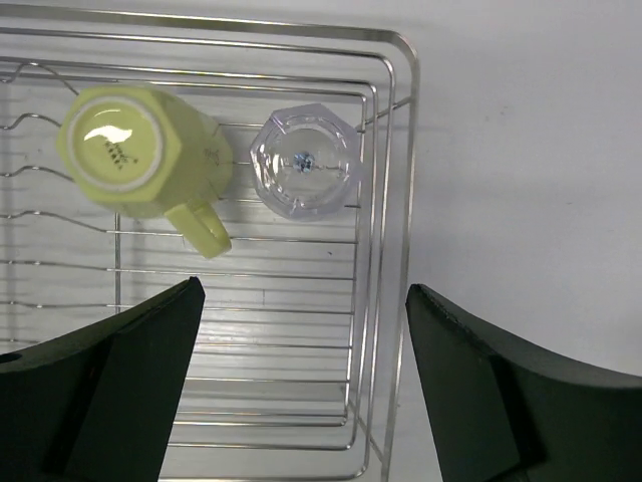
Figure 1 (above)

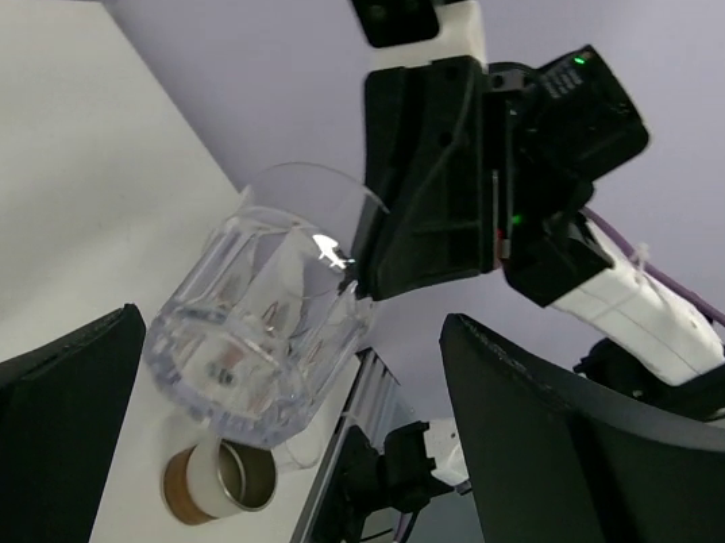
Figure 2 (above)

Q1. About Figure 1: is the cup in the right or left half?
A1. left

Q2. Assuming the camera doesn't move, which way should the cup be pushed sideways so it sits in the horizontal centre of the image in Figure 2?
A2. right

